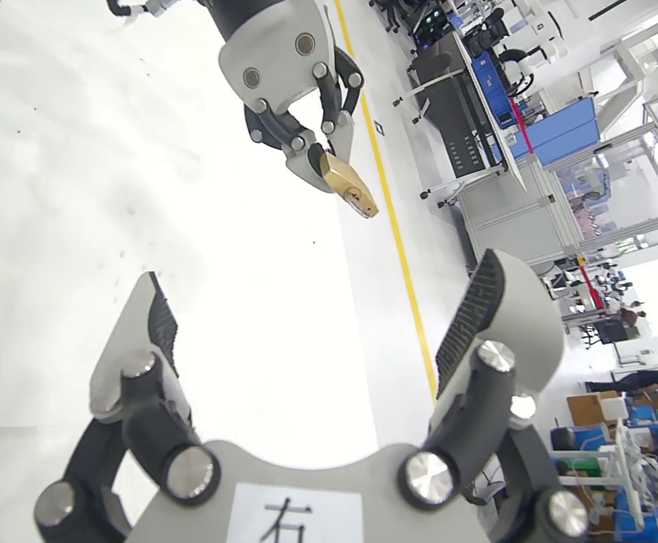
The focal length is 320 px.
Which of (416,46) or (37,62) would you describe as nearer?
(37,62)

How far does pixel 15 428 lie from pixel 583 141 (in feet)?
23.321

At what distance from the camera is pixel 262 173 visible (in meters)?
0.475

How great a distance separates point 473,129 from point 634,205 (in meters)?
1.337

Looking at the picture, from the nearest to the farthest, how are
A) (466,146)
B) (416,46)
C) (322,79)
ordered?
(322,79) < (466,146) < (416,46)

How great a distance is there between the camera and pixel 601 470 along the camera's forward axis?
2534 mm

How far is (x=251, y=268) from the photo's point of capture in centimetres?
41.1

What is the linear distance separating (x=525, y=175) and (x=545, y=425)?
2.511 meters

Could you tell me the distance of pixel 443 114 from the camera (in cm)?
293.4

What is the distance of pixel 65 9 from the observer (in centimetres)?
32.1

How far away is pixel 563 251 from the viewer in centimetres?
258.4

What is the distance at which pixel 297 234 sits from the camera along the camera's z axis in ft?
1.611

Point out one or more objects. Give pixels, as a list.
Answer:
- padlock [349,185]

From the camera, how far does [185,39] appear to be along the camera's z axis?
445 millimetres

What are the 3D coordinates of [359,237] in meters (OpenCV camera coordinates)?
(0.179, -0.208, 1.947)

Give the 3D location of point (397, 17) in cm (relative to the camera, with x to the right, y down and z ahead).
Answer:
(98.6, -359.7, 434.8)

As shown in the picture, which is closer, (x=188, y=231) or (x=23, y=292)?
(x=23, y=292)

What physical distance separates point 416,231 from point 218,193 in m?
2.287
